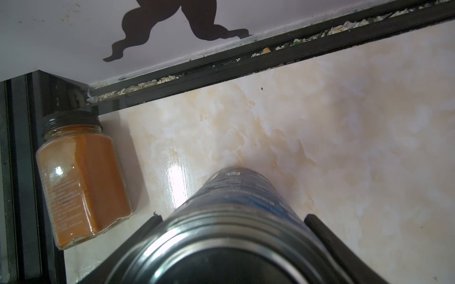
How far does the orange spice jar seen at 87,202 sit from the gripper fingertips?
12.0 cm

